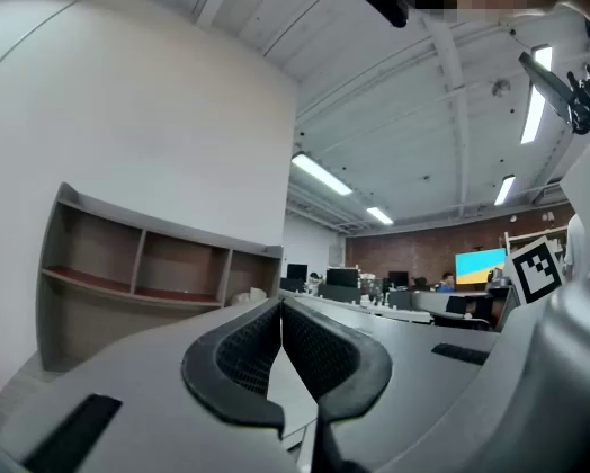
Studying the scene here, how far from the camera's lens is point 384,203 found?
3840mm

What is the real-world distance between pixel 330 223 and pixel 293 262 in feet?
5.57

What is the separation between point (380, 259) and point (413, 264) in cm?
99.2

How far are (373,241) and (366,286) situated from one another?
302.7cm

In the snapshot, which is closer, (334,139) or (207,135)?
(207,135)

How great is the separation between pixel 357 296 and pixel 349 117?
246.4cm

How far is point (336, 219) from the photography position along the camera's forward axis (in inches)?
199.34

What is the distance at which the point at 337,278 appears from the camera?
9.430 feet

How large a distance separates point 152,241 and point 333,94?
196.8 centimetres

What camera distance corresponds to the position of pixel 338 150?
7.475ft

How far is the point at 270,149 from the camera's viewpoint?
973mm

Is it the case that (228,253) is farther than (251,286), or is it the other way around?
(251,286)

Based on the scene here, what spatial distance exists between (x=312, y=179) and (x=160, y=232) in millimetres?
3001

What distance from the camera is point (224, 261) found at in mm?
639

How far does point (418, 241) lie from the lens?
441.8cm

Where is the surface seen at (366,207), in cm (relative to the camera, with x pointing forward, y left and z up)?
(384.2, -168.2, 64.5)

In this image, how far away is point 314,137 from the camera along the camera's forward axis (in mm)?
2068

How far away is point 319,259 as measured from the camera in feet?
17.50

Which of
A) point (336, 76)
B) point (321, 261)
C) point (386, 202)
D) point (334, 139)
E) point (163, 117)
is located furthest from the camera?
point (321, 261)

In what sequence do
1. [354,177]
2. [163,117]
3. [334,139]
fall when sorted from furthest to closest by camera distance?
[354,177] > [334,139] > [163,117]

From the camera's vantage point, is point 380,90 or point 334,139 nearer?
point 380,90

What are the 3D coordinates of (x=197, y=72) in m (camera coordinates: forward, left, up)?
(0.620, 0.550, 0.941)

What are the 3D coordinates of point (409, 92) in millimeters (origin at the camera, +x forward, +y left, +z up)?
(1210, -1213, 1399)
